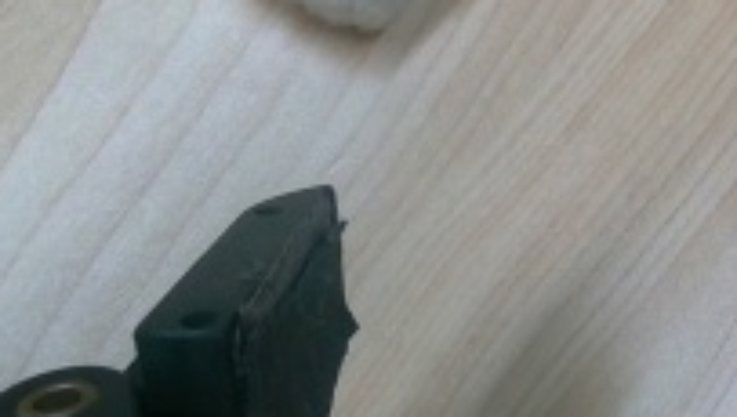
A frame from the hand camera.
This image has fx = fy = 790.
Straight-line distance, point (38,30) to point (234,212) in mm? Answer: 51mm.
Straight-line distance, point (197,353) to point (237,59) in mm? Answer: 95mm.
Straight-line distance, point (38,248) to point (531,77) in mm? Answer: 94mm.
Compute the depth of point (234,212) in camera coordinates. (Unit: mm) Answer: 150mm.
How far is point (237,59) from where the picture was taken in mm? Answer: 159mm.
